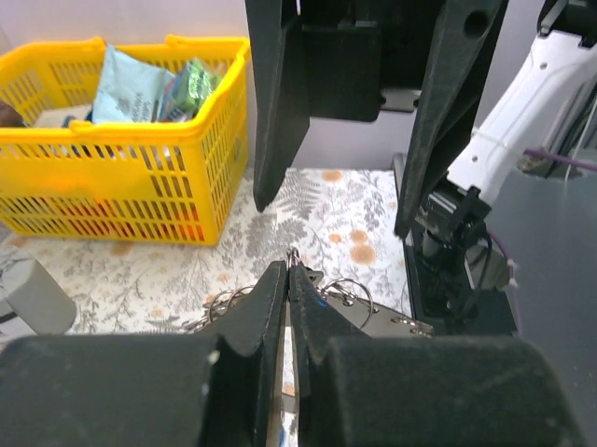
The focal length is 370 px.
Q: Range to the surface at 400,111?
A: 0.198 meters or so.
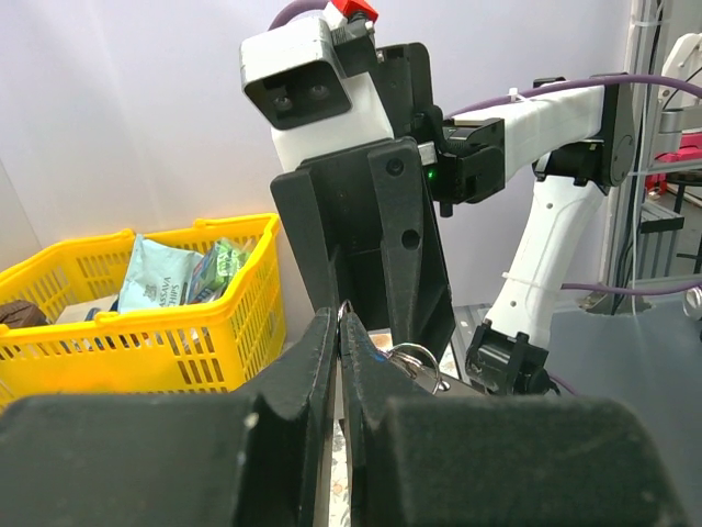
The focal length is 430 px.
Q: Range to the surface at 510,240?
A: 0.775 meters or so.
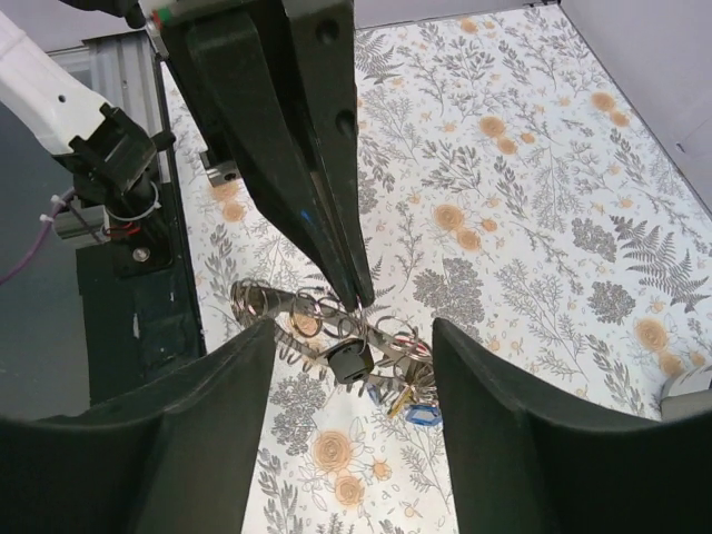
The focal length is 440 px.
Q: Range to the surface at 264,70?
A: 0.143 meters or so.
